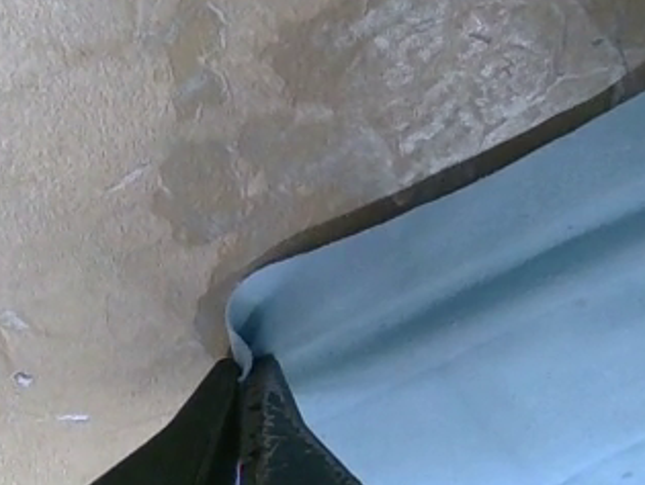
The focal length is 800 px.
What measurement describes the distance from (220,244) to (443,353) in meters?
0.047

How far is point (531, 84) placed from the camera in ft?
0.404

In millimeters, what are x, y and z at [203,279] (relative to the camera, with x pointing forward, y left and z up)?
(138, 21, -6)

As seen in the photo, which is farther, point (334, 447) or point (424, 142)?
point (334, 447)

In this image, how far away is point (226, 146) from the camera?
12.3 cm

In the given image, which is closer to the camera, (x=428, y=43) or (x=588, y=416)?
(x=428, y=43)

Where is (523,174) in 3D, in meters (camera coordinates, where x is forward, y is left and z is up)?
(0.130, -0.032, 0.011)

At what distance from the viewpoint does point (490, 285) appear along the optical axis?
0.142 m

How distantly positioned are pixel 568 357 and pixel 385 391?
0.035 metres

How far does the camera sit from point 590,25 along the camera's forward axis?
0.389 feet

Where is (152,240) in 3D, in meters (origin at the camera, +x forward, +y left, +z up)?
(0.132, 0.028, 0.000)

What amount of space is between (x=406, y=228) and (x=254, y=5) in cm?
4.5

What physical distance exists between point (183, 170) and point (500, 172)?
5.1 centimetres

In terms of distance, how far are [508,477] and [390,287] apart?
0.060 metres

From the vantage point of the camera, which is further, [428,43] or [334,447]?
[334,447]

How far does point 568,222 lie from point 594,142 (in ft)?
0.048

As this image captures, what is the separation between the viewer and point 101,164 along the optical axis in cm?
12.3

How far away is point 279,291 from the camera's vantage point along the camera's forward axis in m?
0.139

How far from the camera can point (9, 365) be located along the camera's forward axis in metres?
0.144

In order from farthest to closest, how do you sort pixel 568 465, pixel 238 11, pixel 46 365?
pixel 568 465, pixel 46 365, pixel 238 11

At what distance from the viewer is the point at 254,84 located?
11.8cm

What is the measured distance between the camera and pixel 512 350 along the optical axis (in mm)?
151

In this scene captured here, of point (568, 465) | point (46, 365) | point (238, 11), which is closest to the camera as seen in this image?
point (238, 11)
